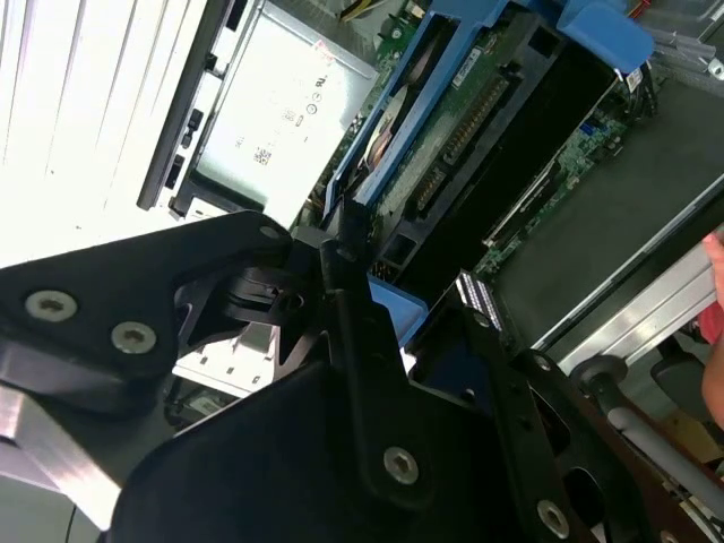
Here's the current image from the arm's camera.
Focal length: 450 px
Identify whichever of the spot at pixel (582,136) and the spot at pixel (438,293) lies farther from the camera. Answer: spot at pixel (582,136)
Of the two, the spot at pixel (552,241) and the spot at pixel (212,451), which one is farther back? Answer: spot at pixel (552,241)
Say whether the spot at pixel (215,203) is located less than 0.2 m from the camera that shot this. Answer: No.
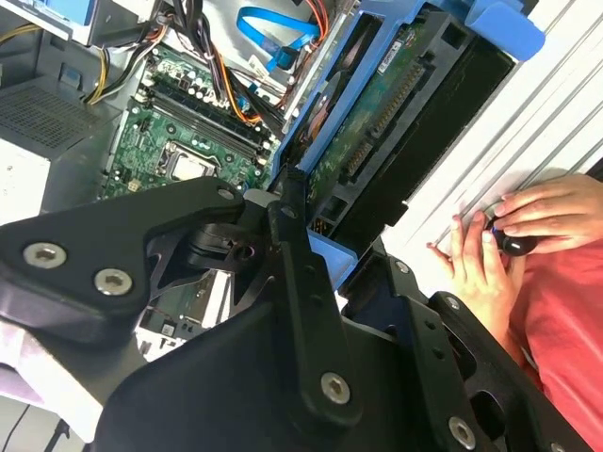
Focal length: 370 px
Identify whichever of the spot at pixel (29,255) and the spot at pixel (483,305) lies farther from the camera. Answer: spot at pixel (483,305)
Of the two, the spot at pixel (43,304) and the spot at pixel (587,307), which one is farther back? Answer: spot at pixel (587,307)
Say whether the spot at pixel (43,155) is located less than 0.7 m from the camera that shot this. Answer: Yes.
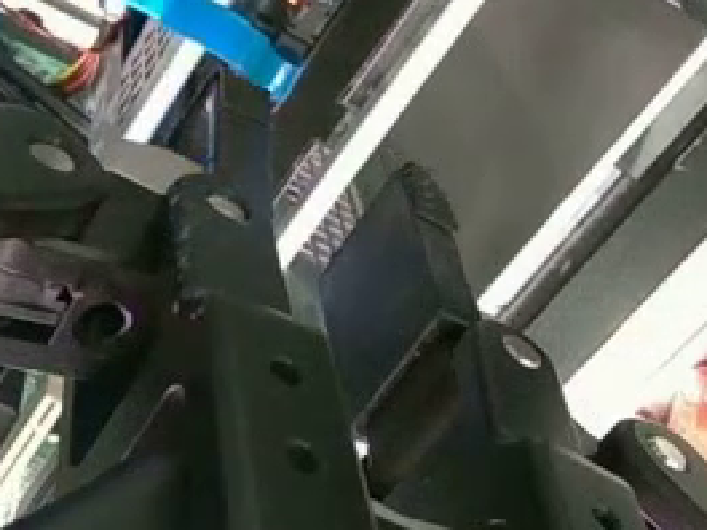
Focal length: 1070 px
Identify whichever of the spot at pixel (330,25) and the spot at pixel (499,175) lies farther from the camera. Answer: spot at pixel (499,175)
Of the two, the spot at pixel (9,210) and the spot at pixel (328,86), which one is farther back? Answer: spot at pixel (328,86)
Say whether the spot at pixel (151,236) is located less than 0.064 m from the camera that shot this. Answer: No.
